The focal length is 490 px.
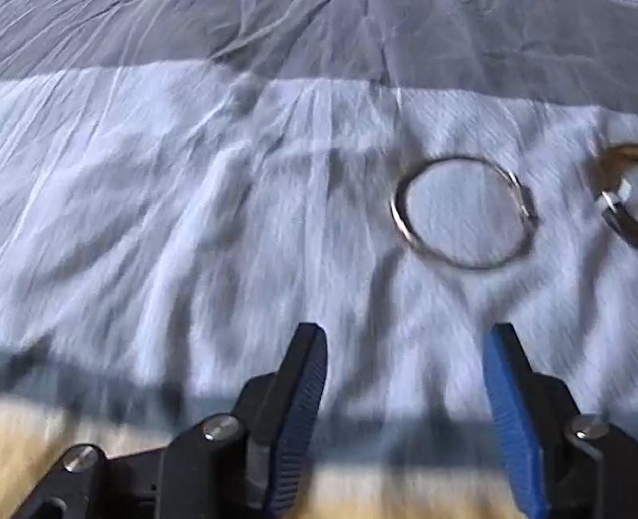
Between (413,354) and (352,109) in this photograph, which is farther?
(352,109)

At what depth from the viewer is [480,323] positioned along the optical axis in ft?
0.64

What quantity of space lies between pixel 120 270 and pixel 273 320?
0.247 ft

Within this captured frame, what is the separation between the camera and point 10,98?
0.27 m

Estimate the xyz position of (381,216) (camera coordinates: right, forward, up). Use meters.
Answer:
(0.029, 0.222, 0.020)

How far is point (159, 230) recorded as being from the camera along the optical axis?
219mm

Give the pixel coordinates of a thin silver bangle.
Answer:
[463, 212]

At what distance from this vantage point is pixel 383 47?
0.28m

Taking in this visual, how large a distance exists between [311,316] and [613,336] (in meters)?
0.13

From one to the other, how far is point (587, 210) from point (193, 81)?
0.755ft

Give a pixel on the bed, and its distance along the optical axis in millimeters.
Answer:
(333, 9), 305 millimeters

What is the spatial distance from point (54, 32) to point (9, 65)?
0.04 metres

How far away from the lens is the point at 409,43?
28.1cm

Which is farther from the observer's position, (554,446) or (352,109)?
(352,109)

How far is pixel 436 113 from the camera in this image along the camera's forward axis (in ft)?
0.83

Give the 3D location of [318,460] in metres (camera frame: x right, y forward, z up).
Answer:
(-0.003, 0.173, -0.076)

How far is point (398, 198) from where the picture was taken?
0.745 ft

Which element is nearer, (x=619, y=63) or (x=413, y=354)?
(x=413, y=354)

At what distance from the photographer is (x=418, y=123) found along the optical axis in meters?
0.25
